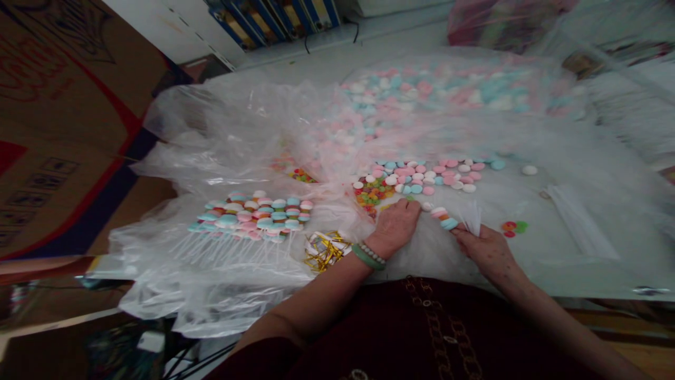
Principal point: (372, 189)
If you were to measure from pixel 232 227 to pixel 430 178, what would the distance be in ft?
1.448

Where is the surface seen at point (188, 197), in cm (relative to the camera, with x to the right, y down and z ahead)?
(-43.2, 2.4, 39.7)

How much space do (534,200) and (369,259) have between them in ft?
1.132

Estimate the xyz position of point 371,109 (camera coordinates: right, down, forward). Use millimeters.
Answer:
(-2, -221, 350)

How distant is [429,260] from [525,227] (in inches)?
7.62

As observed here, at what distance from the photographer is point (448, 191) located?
0.377 metres

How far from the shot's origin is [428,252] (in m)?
0.317

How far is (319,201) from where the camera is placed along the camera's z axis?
407 millimetres

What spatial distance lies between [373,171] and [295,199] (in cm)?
20.3

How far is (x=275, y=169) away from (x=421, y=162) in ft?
1.283

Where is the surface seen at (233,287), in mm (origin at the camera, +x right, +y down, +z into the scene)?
(-270, 251, 329)

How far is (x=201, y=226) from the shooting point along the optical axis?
0.363m

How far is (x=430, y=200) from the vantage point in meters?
0.374

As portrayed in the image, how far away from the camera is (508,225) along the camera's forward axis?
0.319 m

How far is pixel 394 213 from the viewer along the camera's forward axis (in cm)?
31.0

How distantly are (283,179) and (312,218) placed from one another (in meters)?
0.141

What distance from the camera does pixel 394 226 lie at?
305 mm

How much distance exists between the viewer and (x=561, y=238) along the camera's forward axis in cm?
29.7
